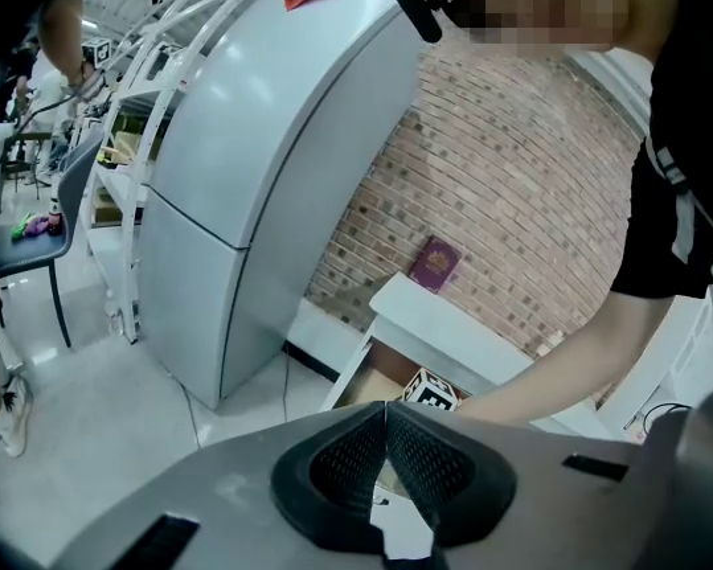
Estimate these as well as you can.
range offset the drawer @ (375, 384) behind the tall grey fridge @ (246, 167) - 0.12 meters
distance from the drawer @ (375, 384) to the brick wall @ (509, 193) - 0.98 meters
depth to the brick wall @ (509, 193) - 0.73 meters
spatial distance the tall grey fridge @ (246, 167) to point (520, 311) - 1.18 meters
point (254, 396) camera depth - 0.78 meters
